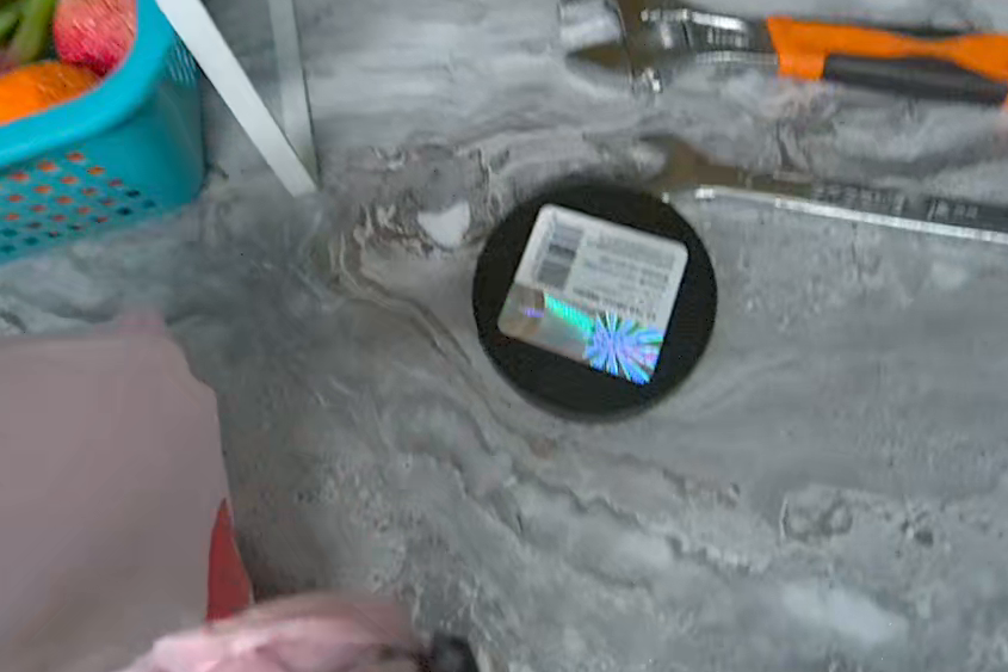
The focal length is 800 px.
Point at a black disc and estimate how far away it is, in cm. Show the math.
Position in the image: (558, 382)
Edges: (502, 220), (685, 377)
Apparent span = sqrt((685 - 502)^2 + (377 - 220)^2) = 241 px
True span ≈ 8.1 cm
Depth = focal length * true span / apparent span = 800 * 8.1 / 241 = 26.9 cm
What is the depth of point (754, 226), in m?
0.294
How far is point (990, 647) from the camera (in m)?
0.227
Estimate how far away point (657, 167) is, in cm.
31.2
